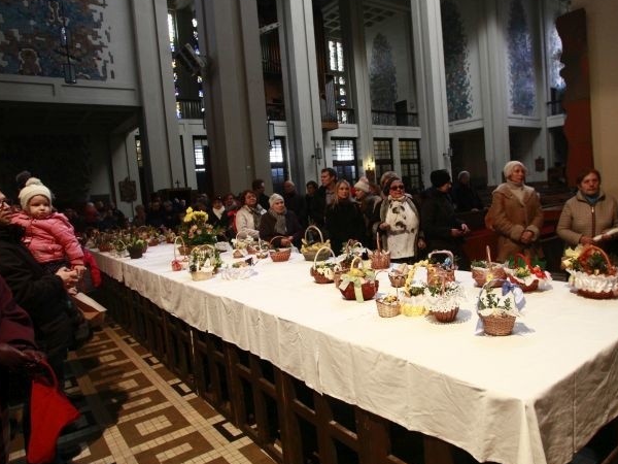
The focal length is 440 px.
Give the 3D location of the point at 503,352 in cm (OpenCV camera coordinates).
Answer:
(70, 43, 154)

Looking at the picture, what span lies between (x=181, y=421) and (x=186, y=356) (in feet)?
2.30

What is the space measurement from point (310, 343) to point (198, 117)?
47.2 feet

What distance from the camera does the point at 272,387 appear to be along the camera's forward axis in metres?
2.56

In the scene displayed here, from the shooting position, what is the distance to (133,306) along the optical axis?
509 cm

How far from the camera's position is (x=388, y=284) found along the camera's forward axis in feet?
8.82

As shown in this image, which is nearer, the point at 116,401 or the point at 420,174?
the point at 116,401

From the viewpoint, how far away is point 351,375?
1825 millimetres

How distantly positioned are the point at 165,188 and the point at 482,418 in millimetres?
11266

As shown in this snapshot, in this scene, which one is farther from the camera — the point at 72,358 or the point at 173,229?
the point at 173,229

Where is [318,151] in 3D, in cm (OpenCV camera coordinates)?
(27, -211, 1150)

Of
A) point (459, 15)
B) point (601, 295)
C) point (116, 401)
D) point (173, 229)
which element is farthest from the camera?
point (459, 15)

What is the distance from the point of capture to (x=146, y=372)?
14.0 feet

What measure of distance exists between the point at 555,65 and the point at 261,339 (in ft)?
70.2

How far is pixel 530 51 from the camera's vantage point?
1776 cm

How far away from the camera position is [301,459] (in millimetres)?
2411

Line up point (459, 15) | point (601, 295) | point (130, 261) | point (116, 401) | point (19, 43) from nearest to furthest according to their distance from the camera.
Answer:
point (601, 295)
point (116, 401)
point (130, 261)
point (19, 43)
point (459, 15)

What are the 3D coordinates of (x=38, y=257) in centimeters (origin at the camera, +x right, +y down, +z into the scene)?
(-196, 18, 334)

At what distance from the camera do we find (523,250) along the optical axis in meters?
3.60

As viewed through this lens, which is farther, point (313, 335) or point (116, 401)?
point (116, 401)

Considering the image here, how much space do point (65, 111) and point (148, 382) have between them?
1061 centimetres

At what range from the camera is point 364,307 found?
2.28m

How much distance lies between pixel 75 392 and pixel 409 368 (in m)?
3.56
